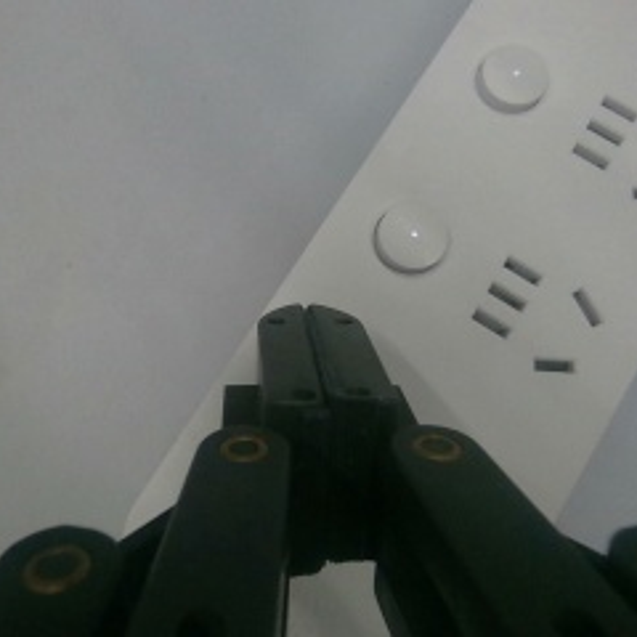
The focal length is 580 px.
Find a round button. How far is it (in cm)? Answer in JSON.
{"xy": [412, 240], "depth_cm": 11.5}
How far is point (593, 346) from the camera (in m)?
0.11
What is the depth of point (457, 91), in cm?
12.2
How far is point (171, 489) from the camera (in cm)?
9.0
